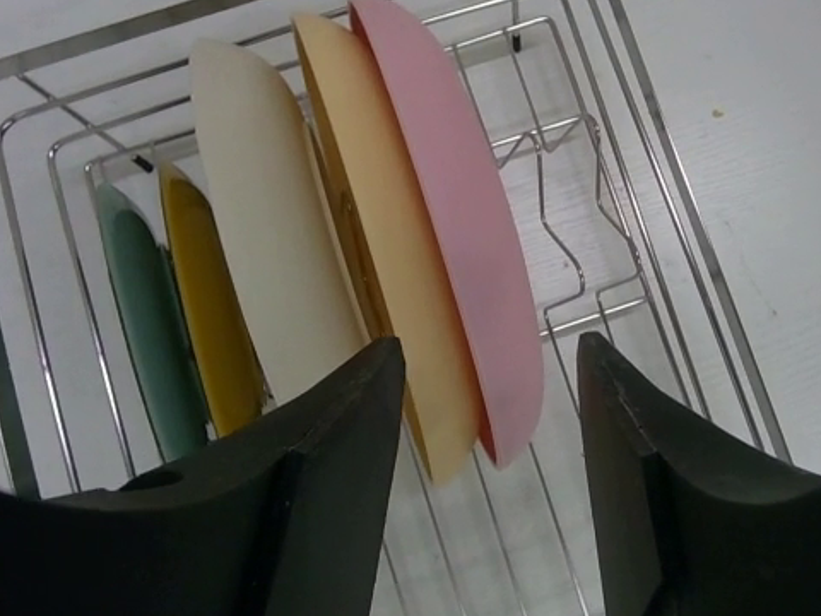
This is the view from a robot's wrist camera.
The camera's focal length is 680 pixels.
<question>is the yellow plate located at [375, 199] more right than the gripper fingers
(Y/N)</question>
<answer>N</answer>
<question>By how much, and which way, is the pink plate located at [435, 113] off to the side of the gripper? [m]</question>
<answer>left: 0.017 m</answer>
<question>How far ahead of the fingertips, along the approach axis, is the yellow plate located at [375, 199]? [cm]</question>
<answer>5.3 cm</answer>
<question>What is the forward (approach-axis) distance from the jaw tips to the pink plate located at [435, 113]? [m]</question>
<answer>0.078 m</answer>
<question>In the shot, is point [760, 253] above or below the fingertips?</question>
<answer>above</answer>
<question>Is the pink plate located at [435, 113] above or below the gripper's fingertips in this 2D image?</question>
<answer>above</answer>
